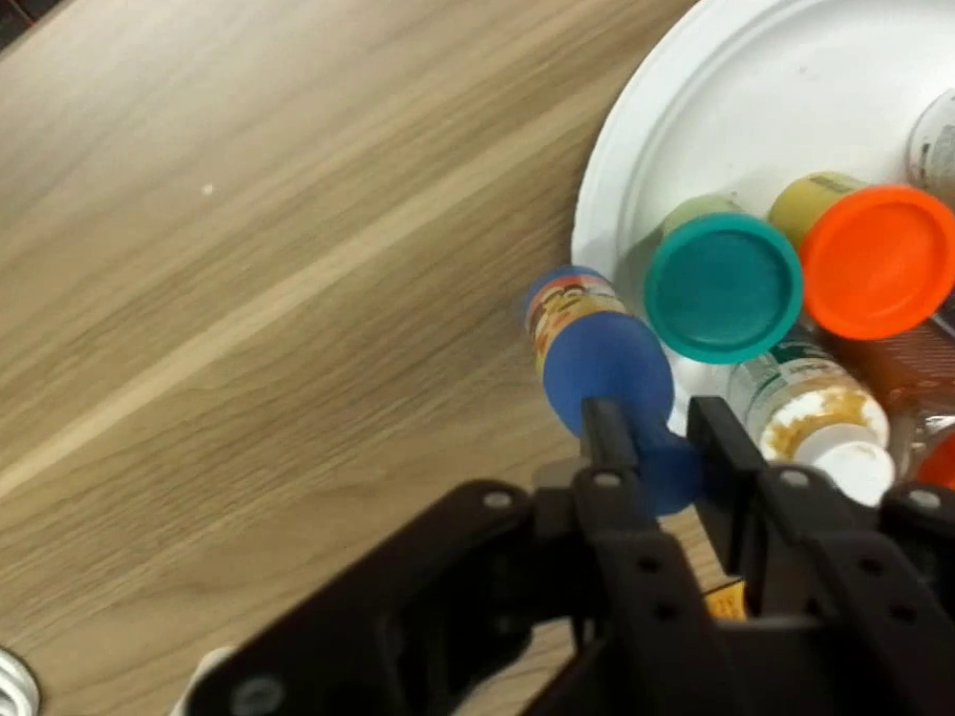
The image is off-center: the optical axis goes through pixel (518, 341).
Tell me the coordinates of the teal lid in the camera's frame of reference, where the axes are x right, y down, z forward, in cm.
[6.8, -2.2, 25.1]
